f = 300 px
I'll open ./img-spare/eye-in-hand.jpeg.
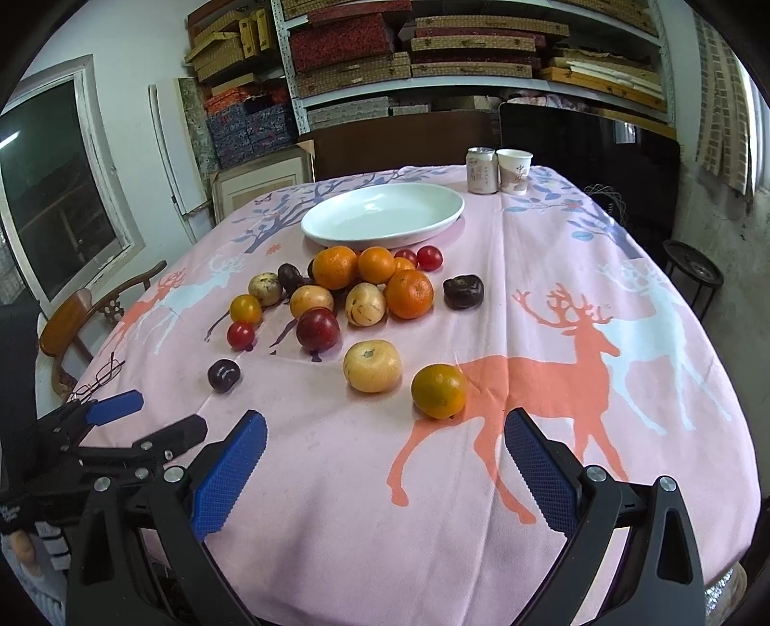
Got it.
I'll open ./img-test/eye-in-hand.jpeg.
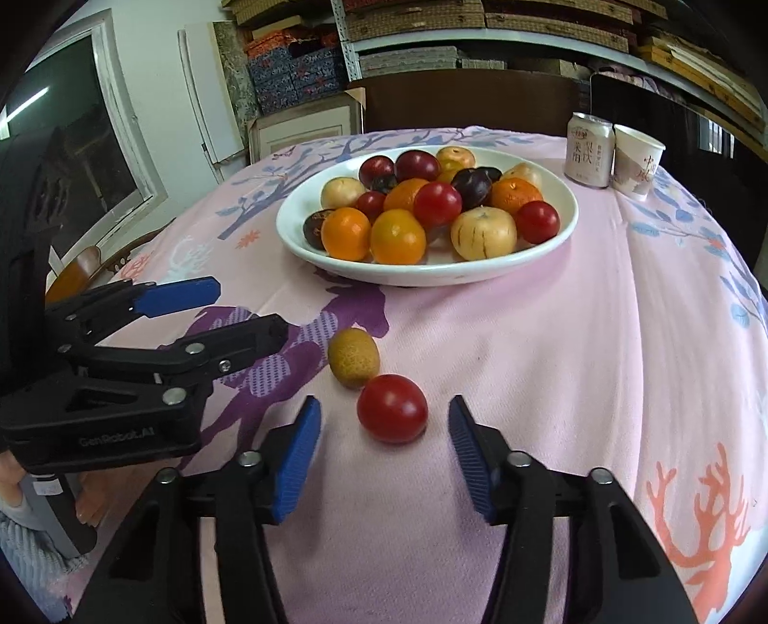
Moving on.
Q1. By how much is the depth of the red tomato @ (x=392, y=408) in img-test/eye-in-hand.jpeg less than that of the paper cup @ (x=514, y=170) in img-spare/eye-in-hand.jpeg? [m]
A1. 0.354

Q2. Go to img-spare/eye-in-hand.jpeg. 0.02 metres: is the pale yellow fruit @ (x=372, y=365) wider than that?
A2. Yes.

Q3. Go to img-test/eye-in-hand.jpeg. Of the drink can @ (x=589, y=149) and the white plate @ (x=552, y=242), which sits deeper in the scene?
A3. drink can

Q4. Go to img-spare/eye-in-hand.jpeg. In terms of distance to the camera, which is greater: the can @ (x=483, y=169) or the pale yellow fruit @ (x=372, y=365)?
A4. can

